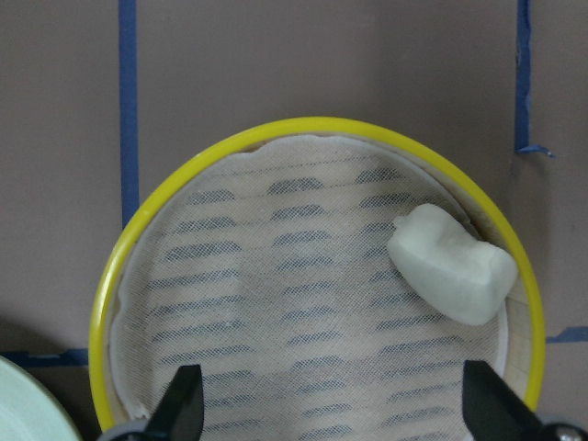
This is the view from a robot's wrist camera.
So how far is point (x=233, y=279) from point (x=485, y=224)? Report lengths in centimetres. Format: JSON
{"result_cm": 13.7}
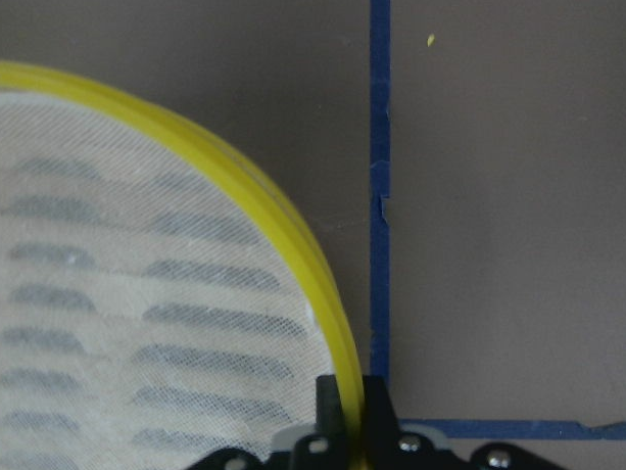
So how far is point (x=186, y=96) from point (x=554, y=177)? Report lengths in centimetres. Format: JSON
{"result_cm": 18.8}
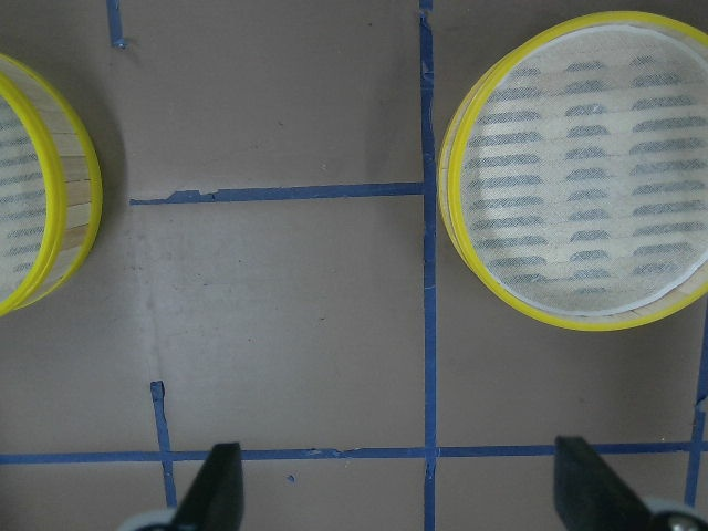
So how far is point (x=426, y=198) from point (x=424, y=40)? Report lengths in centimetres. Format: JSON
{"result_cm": 12.2}
